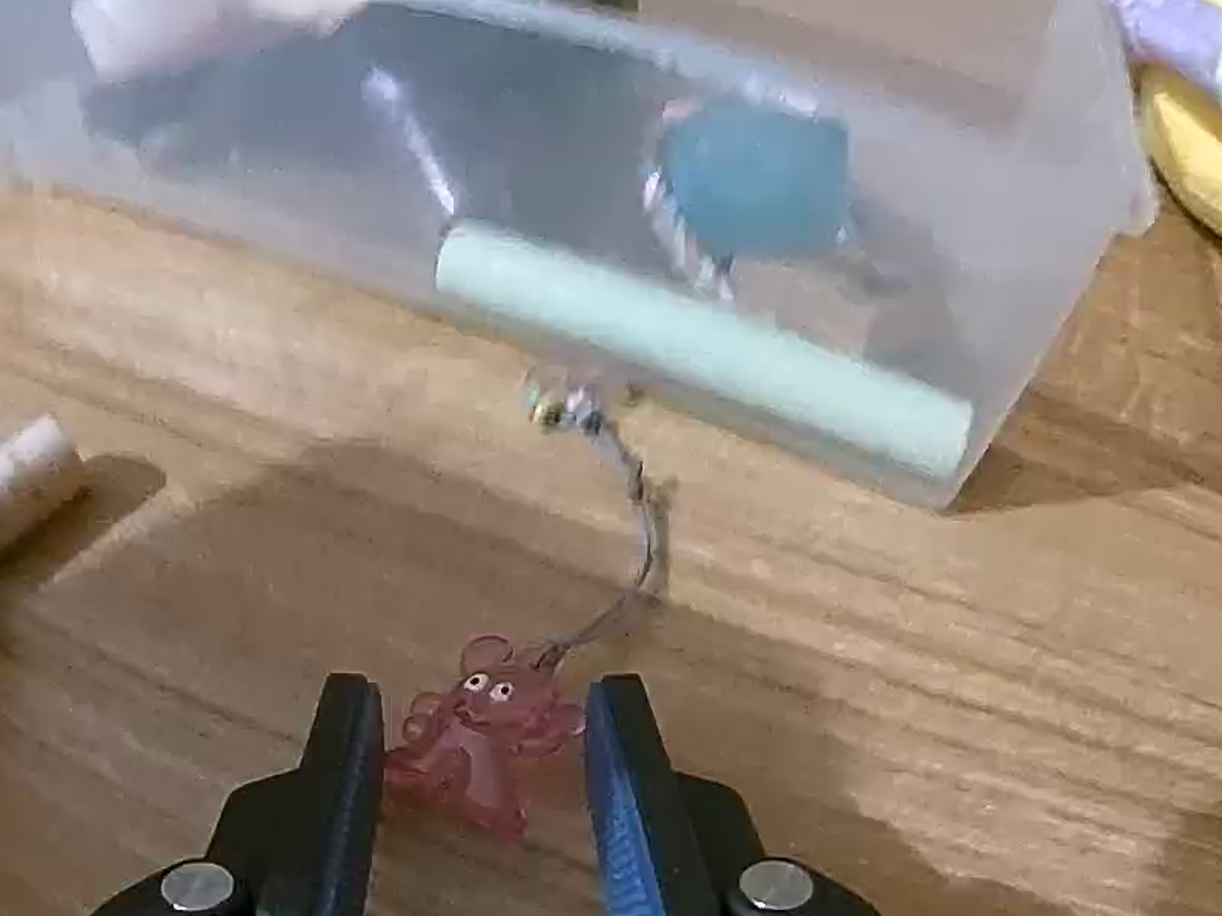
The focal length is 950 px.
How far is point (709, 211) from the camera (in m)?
0.14
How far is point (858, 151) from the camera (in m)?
0.12
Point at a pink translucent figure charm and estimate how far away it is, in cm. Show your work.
Position in the image: (460, 746)
Edge pixels: (418, 696), (529, 761)
Apparent size = sqrt((529 - 418)**2 + (761 - 696)**2) = 129 px
True size ~ 1.9 cm
Distance = focal length * true size / apparent size = 950 * 1.9 / 129 = 14.0 cm
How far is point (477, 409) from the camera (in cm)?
17.9
